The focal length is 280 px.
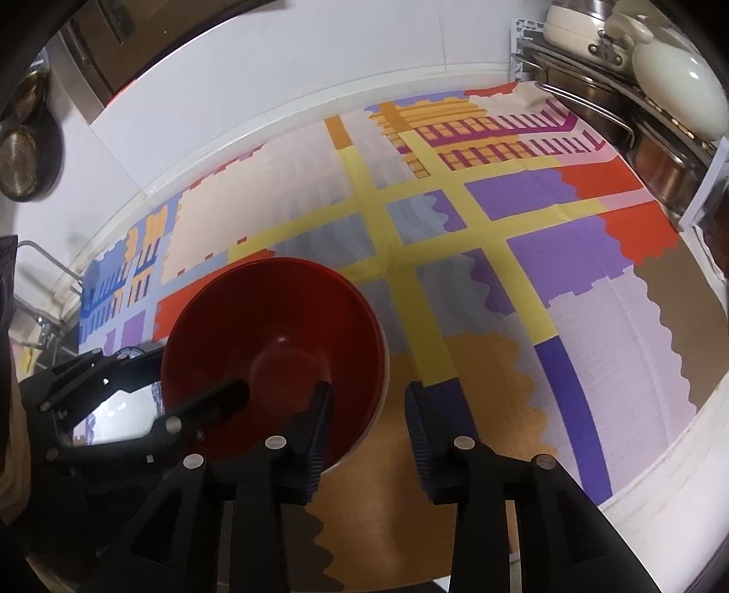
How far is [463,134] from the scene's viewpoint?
29.2cm

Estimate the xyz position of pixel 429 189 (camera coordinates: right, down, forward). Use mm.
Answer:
(61, -123, 256)

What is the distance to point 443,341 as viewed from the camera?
18.9cm

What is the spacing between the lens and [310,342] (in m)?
0.162

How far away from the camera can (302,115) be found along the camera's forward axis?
33.9cm

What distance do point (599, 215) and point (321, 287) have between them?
285 mm

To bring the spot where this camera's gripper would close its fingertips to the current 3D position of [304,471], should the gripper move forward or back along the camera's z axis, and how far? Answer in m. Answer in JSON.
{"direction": "back", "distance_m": 0.060}

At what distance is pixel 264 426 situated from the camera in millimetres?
150

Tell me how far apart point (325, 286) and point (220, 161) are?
38.1 centimetres

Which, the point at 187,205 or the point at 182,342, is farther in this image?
the point at 187,205

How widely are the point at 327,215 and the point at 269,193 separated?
4.16 inches

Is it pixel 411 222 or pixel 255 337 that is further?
pixel 411 222

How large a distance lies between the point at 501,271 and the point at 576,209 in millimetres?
129

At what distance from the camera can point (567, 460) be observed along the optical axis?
0.438 ft

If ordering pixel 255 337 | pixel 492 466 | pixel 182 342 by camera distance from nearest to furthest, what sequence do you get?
1. pixel 492 466
2. pixel 182 342
3. pixel 255 337

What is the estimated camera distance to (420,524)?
13.8 cm

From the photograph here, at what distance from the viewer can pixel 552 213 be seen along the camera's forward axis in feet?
0.709

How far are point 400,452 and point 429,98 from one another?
0.466m

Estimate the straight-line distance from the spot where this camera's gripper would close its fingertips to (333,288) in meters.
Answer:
0.054

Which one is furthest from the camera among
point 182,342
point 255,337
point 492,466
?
point 255,337

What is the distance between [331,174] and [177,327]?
9.72 inches

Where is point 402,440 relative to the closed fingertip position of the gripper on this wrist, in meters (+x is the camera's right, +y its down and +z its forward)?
(0.020, 0.044, 0.036)

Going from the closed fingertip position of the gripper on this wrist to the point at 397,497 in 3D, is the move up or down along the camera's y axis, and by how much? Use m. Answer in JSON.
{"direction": "down", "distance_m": 0.079}

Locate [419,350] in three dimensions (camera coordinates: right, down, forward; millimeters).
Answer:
(35, 25, 190)

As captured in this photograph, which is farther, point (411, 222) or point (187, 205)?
point (187, 205)

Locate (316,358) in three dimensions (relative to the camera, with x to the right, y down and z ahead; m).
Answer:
(-0.031, 0.026, 0.163)

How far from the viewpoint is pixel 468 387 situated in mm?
172
